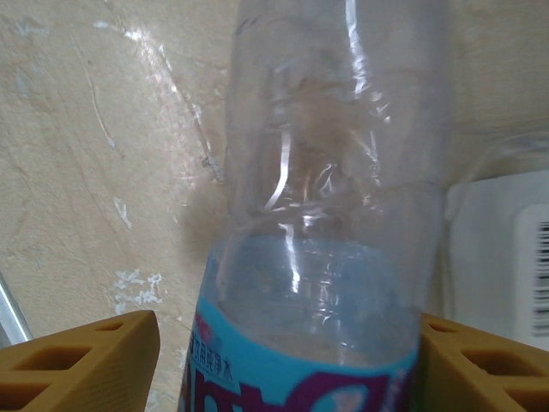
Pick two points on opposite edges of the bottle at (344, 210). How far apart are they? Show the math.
Physical size ≈ 7.0 cm
Endpoints: (229, 194), (440, 225)
Size in the image = sqrt((440 - 229)^2 + (225 - 194)^2) = 213 px
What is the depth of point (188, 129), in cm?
11.0
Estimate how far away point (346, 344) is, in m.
0.062
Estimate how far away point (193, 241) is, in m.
0.121
